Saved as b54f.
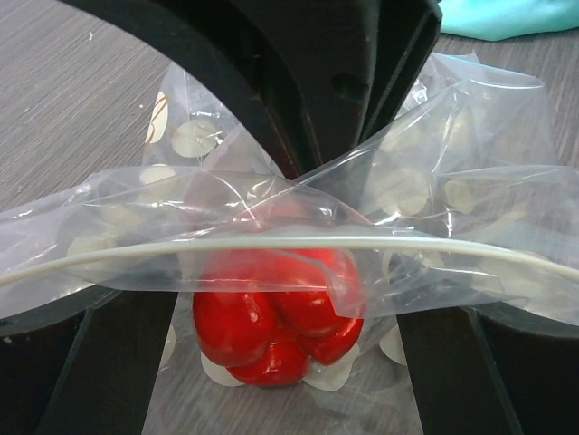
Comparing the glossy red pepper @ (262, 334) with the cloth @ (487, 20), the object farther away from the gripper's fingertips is the cloth.
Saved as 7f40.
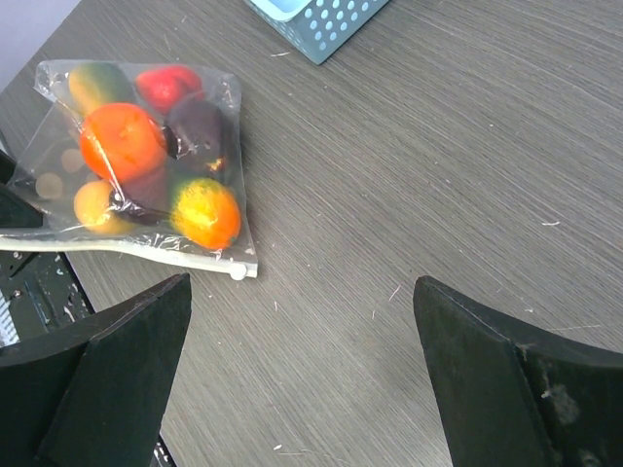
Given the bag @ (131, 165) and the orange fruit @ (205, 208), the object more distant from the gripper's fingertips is the bag.
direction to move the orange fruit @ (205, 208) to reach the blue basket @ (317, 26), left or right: right
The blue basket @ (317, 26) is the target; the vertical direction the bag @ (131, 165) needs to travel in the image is up.
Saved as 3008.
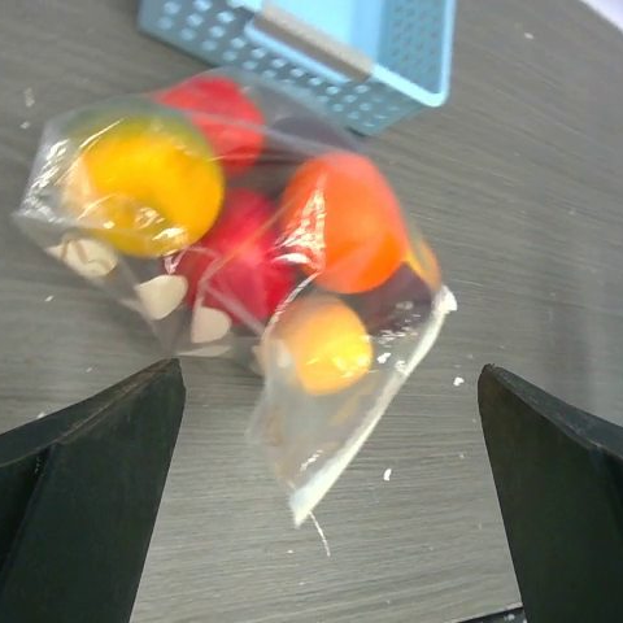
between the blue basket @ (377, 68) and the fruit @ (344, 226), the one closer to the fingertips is the fruit.
